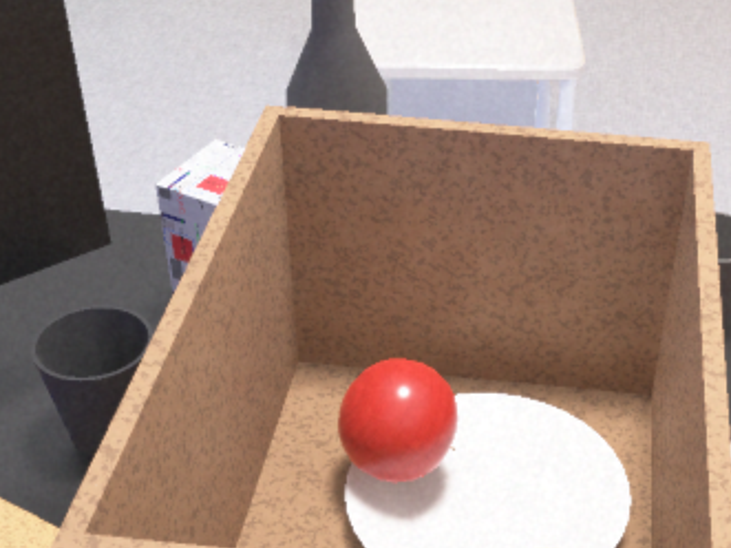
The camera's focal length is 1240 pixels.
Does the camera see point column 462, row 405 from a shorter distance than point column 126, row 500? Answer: no
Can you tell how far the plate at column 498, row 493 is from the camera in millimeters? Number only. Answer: 853
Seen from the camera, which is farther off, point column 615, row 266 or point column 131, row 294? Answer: point column 131, row 294
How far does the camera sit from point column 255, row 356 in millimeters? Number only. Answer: 839
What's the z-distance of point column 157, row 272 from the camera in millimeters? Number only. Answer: 1085
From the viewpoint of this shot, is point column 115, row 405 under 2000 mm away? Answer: yes
